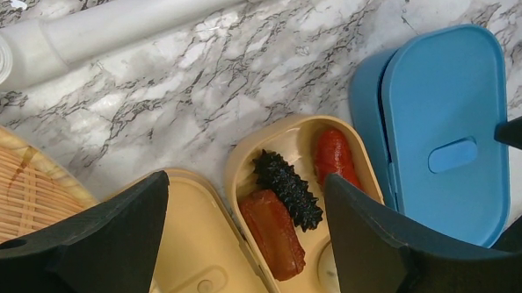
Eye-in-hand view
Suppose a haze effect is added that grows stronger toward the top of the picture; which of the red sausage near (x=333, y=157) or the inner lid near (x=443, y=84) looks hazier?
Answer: The inner lid
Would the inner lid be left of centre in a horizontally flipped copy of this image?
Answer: Yes
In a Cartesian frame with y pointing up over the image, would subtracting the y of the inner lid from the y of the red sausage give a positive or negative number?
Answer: Negative
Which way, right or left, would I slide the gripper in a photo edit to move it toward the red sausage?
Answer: Right
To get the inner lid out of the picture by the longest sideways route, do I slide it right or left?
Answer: Left
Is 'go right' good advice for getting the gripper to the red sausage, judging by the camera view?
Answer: Yes
